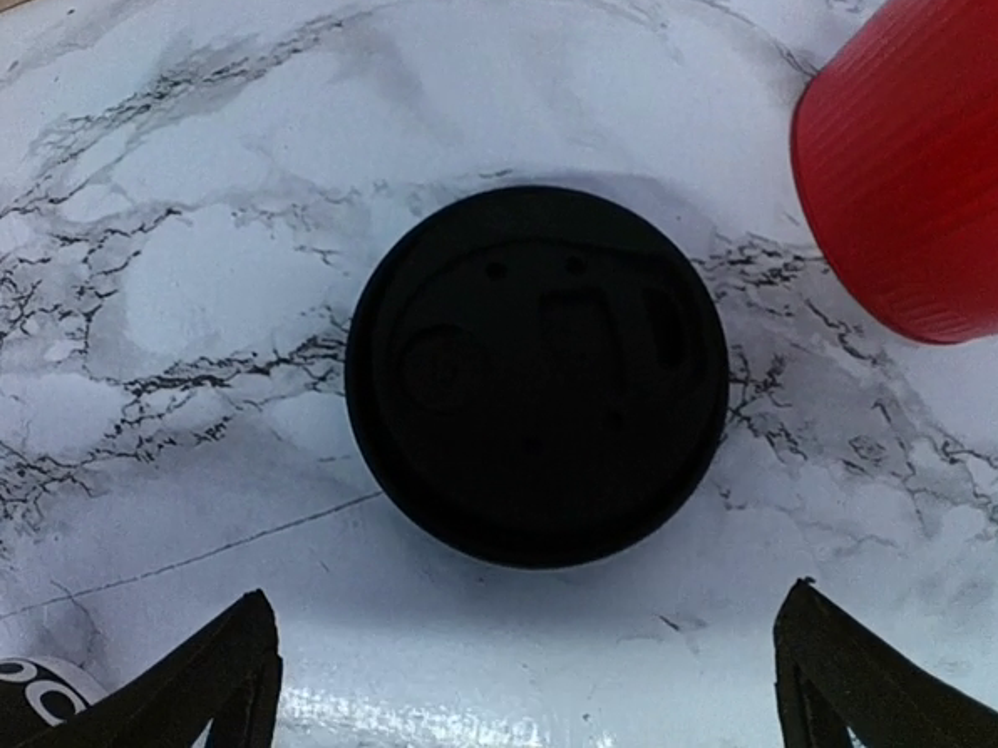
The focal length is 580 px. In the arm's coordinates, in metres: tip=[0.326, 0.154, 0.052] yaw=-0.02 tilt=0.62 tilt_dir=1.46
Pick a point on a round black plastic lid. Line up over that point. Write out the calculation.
Round black plastic lid: at (536, 394)
Going straight down, the gripper lands at: (515, 576)
Error right in the image ≈ 0.003 m
Error up in the image ≈ 0.044 m
Image right, in the arm's axes = (cos(yaw), sin(yaw)) = (cos(-0.02), sin(-0.02)) = (1.000, -0.020)
Image up, in the arm's axes = (-sin(yaw), cos(yaw)) = (0.020, 1.000)
Move = error right * image right + error up * image up = 0.003 * (1.000, -0.020) + 0.044 * (0.020, 1.000) = (0.004, 0.044) m
New position = tip + move = (0.326, 0.154) + (0.004, 0.044) = (0.330, 0.198) m
Distance to move = sqrt(0.004^2 + 0.044^2) = 0.044 m
Already lined up (within 0.02 m)? 0.044 >= 0.02, so no
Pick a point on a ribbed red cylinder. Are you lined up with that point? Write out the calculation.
Ribbed red cylinder: at (938, 131)
Going straight down, the gripper lands at: (515, 576)
Error right in the image ≈ 0.090 m
Error up in the image ≈ 0.097 m
Image right, in the arm's axes = (cos(yaw), sin(yaw)) = (cos(-0.02), sin(-0.02)) = (1.000, -0.020)
Image up, in the arm's axes = (-sin(yaw), cos(yaw)) = (0.020, 1.000)
Move = error right * image right + error up * image up = 0.090 * (1.000, -0.020) + 0.097 * (0.020, 1.000) = (0.092, 0.095) m
New position = tip + move = (0.326, 0.154) + (0.092, 0.095) = (0.418, 0.249) m
Distance to move = sqrt(0.092^2 + 0.095^2) = 0.132 m
Lined up (within 0.02 m)? 0.132 >= 0.02, so no
